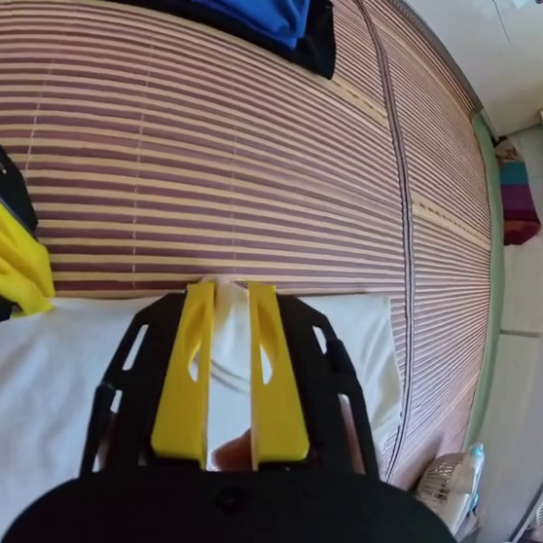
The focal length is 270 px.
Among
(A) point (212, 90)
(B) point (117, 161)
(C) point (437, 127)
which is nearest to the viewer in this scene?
(B) point (117, 161)

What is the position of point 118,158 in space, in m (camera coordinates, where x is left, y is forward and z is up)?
(0.145, 0.226, 0.114)

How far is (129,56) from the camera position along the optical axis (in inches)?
8.91

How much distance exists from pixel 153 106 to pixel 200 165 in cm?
8.6

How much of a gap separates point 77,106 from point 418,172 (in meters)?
0.721

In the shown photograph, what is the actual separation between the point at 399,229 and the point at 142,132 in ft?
1.657

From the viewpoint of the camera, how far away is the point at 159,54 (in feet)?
0.812

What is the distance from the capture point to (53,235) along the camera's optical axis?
0.619 ft

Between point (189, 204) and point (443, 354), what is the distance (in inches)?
32.25

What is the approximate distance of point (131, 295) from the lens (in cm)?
23.1

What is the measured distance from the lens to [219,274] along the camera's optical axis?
0.288 meters

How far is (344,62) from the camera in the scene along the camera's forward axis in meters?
0.478

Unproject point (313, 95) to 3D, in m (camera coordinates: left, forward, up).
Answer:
(-0.079, 0.406, 0.292)

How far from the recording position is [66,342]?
0.598 feet

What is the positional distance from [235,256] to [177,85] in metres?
0.214

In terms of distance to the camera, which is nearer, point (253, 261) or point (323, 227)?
point (253, 261)

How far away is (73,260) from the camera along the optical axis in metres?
0.200

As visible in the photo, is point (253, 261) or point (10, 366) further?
point (253, 261)

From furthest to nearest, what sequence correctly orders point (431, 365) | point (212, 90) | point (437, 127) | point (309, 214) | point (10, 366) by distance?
point (437, 127) > point (431, 365) > point (309, 214) > point (212, 90) > point (10, 366)

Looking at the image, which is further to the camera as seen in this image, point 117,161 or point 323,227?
point 323,227

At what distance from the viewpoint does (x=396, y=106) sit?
1.953 feet

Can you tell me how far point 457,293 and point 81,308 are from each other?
0.992 m

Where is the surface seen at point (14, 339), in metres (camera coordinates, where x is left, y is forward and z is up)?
(0.210, 0.154, -0.054)
